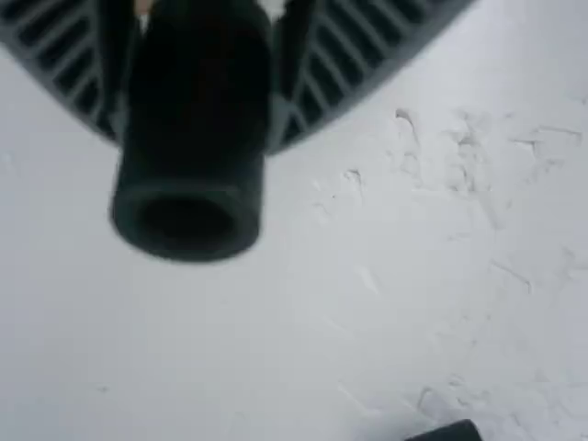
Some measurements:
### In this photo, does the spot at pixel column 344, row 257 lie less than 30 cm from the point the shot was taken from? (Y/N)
Y

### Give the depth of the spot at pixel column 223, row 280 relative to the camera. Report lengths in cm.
23.9

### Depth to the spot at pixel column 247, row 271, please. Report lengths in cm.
23.9

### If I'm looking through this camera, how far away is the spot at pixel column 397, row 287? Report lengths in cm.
23.8

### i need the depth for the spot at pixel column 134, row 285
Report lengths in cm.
23.9

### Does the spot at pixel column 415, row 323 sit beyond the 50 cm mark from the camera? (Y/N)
N

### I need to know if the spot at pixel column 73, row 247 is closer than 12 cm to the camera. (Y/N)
N

